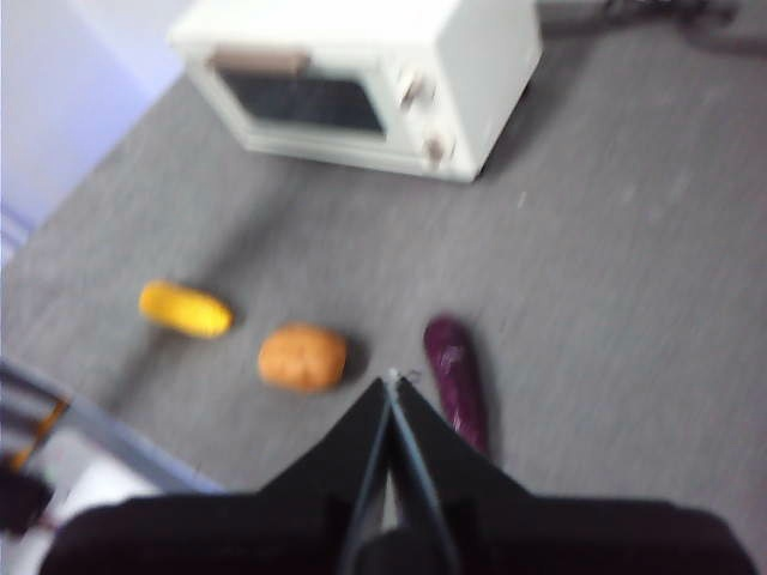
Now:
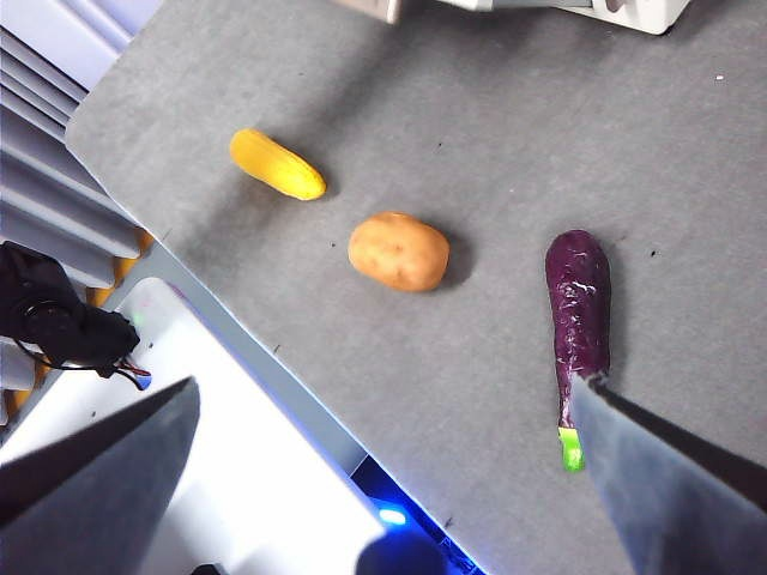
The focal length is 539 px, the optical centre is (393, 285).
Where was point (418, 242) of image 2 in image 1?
[319, 339]
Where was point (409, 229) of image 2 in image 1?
[310, 335]
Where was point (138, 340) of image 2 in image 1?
[53, 491]
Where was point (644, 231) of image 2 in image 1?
[492, 311]
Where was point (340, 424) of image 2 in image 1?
hidden
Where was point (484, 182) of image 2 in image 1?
[367, 295]
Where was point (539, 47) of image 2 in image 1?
[394, 194]
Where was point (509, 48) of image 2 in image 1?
[372, 197]
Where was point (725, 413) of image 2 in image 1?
[577, 433]
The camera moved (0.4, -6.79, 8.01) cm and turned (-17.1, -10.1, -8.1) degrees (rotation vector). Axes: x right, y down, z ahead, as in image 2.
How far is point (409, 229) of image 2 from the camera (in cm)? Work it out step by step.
In image 1: (310, 335)
Lens distortion: small
Without the rotation = (310, 335) rotated by (17.1, 10.1, 8.1) degrees = (411, 167)
Parallax in y = 167 - 229 = -62 px
Pixels from centre = 167 - 285 = -118 px
Depth = (focal length * move down - pixels from centre * move ahead) / parallax = (539 * (-6.79) - (-118) * 8.01) / (-62) = (-3659.81 - (-945.18)) / (-62) = -2714.63 / (-62) = 43.8 cm
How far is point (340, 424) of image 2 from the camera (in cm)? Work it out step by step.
In image 1: hidden, so can't triangulate
Depth ≈ 45.9 cm
